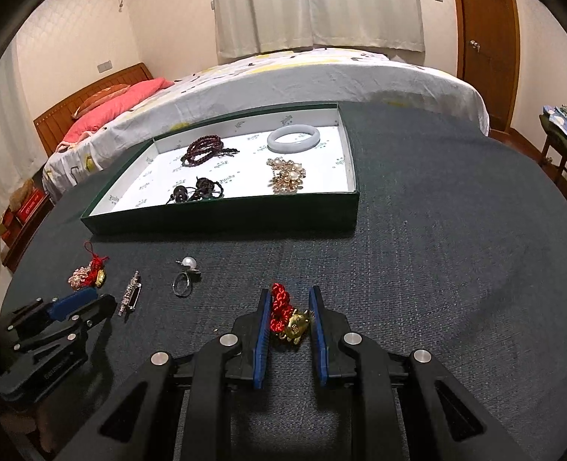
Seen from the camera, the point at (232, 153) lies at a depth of 29.1 cm.
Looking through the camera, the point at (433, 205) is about 17.1 cm away.
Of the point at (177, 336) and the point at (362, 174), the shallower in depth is the point at (177, 336).
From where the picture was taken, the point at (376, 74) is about 40.4 cm away.
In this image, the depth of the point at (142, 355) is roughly 12.3 cm.
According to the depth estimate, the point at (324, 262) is 15.4 cm from the camera.
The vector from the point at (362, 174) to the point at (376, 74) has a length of 37.9 cm.
